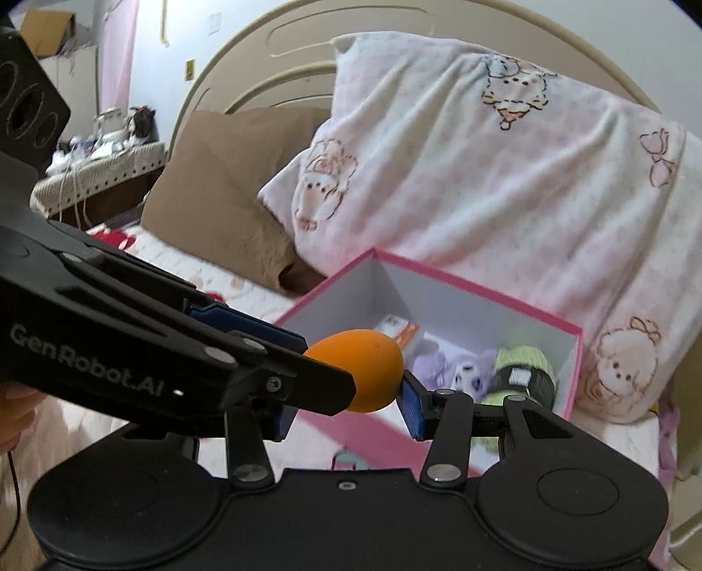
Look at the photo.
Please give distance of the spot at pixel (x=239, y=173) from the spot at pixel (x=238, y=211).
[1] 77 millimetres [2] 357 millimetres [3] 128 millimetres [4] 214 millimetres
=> [1] 77 millimetres
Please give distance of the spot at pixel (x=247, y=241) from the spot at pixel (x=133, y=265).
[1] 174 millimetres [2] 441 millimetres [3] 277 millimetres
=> [2] 441 millimetres
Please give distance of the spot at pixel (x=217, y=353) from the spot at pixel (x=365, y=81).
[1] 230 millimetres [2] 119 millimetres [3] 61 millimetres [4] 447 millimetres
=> [4] 447 millimetres
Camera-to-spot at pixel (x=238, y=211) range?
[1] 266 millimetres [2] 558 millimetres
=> [2] 558 millimetres
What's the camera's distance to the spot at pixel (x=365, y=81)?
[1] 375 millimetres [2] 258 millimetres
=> [1] 375 millimetres
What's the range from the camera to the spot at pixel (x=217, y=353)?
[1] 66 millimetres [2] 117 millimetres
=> [1] 66 millimetres
